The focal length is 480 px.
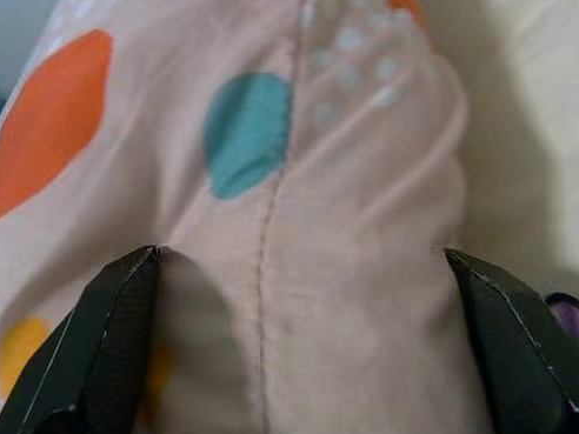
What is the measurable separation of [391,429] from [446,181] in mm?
56

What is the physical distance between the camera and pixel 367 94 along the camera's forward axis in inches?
4.28

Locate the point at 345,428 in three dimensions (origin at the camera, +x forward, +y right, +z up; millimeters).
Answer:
(80, 9, -35)

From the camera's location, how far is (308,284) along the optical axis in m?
0.091

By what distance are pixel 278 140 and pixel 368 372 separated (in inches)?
1.98

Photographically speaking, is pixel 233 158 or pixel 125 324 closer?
pixel 125 324

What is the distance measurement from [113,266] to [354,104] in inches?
2.48

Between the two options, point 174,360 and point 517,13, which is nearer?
point 174,360

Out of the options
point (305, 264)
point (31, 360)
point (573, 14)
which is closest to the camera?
point (31, 360)

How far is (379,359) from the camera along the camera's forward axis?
0.084 m

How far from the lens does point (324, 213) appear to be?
9.7cm

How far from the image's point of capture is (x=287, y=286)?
93 mm

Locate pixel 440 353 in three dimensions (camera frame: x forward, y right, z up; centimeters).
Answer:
(8.7, 2.7, -2.4)

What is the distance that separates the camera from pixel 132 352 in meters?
0.089

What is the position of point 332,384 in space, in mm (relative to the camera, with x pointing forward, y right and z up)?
(84, 7, -29)

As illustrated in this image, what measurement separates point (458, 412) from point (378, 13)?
94 mm

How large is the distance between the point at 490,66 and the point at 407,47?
94 mm

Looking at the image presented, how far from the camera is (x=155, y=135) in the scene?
111 millimetres

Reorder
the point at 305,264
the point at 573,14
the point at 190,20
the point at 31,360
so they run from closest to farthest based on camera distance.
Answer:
the point at 31,360 < the point at 305,264 < the point at 190,20 < the point at 573,14

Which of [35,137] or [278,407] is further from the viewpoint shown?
[35,137]

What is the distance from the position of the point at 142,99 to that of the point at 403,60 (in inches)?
2.53

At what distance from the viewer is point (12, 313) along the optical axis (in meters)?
0.102

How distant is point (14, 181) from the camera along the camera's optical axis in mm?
121
